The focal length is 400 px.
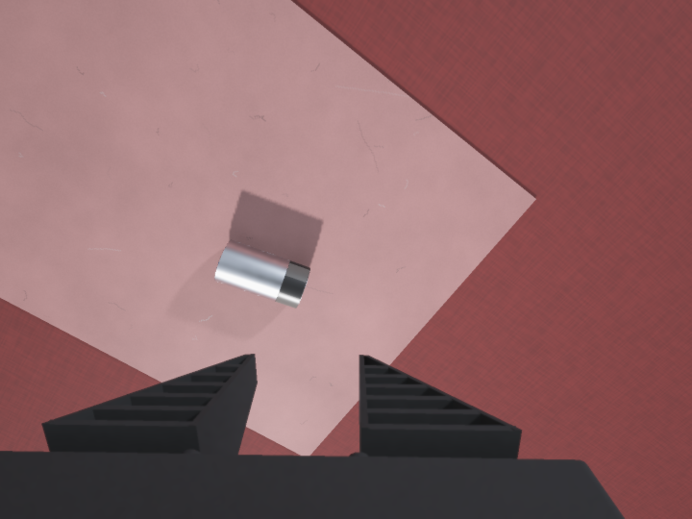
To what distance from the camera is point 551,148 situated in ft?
0.74

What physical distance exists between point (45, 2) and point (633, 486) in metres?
0.51

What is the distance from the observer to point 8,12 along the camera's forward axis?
0.20 meters

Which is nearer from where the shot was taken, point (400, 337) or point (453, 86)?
point (453, 86)

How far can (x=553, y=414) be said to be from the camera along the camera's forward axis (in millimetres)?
292

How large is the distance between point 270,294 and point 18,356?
189 mm

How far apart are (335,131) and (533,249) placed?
14.2cm

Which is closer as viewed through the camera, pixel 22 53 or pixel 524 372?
pixel 22 53

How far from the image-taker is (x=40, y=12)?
0.20 metres

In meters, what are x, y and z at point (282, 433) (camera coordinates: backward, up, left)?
(-0.292, -0.129, 0.047)

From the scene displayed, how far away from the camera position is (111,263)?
24.5 centimetres

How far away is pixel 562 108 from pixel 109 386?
340 mm

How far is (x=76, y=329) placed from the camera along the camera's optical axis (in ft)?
0.85

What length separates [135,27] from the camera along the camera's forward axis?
7.93 inches

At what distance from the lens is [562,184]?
0.766ft

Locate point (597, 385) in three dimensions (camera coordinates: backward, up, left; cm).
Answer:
(-28.4, -9.1, -18.0)

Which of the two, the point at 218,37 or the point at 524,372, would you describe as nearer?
the point at 218,37
